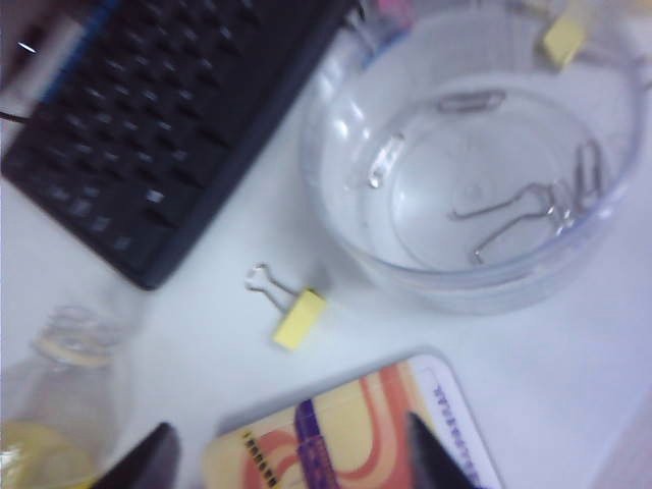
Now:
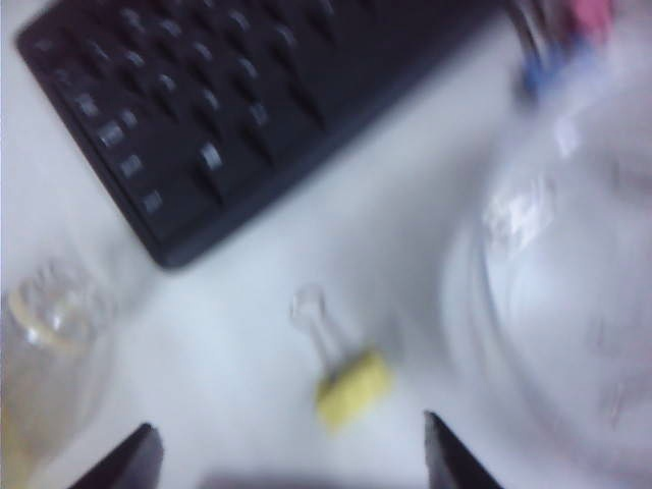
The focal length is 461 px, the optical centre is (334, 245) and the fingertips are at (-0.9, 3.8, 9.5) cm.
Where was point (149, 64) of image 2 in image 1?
[95, 149]
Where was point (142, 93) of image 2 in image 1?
[95, 170]
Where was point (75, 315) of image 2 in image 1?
[90, 338]
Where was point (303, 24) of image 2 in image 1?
[194, 82]
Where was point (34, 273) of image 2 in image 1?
[50, 321]
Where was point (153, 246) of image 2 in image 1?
[133, 275]
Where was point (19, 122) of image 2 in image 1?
[16, 229]
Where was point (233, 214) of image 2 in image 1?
[184, 232]
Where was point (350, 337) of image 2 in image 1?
[292, 287]
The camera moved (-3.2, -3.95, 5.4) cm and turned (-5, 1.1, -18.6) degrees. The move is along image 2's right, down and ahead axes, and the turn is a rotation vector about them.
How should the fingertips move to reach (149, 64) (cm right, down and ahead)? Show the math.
Same point in image 1: (95, 149)
Lens distortion: small
With the camera's turn undone = (95, 149) rotated by (5, -1.1, 18.6) degrees = (128, 29)
Shift in y = 29 - 64 = -35 px
Pixels from centre = 29 - 245 = -216 px
Depth = (focal length · move down - pixels from centre · move ahead) / shift = (461 · (-3.95) - (-216) · 5.4) / (-35) = (-1820.95 - (-1166.4)) / (-35) = -654.55 / (-35) = 18.7 cm
Right of the camera = (x - centre x) · depth / focal length = (149 - 334) · 18.7 / 461 = -7.5 cm
Down from the camera = (y - centre y) · depth / focal length = (64 - 245) · 18.7 / 461 = -7.3 cm
Offset = (right, down, depth) - fingertips = (-7.5, -7.3, 18.7) - (-0.9, 3.8, 9.5) = (-6.6, -11.1, 9.2) cm
Would closing now pinch that exact spot? no
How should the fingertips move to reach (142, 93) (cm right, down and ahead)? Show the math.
Same point in image 1: (95, 170)
Lens distortion: small
With the camera's turn undone = (95, 170) rotated by (5, -1.1, 18.6) degrees = (122, 51)
Shift in y = 51 - 93 = -42 px
Pixels from centre = 51 - 245 = -194 px
Depth = (focal length · move down - pixels from centre · move ahead) / shift = (461 · (-3.95) - (-194) · 5.4) / (-42) = (-1820.95 - (-1047.6)) / (-42) = -773.35 / (-42) = 18.4 cm
Right of the camera = (x - centre x) · depth / focal length = (142 - 334) · 18.4 / 461 = -7.7 cm
Down from the camera = (y - centre y) · depth / focal length = (93 - 245) · 18.4 / 461 = -6.1 cm
Offset = (right, down, depth) - fingertips = (-7.7, -6.1, 18.4) - (-0.9, 3.8, 9.5) = (-6.8, -9.9, 8.9) cm
Would closing now pinch that exact spot? no
